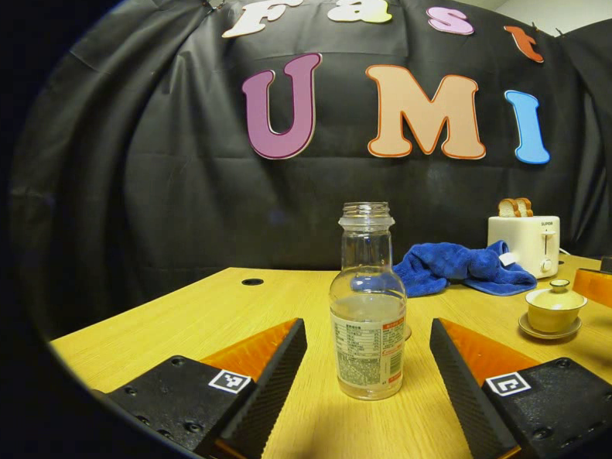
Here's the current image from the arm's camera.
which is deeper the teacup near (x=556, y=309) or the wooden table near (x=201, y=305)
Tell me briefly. My answer is the wooden table.
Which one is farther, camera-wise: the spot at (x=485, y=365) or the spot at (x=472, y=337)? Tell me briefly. The spot at (x=472, y=337), by depth.
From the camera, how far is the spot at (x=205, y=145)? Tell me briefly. That's 68.9 cm.
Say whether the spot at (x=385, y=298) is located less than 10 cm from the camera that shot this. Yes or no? no
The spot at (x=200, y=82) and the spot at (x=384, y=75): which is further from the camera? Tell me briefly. I'd go with the spot at (x=200, y=82).
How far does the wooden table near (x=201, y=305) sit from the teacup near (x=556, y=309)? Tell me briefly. About 53.6 cm.
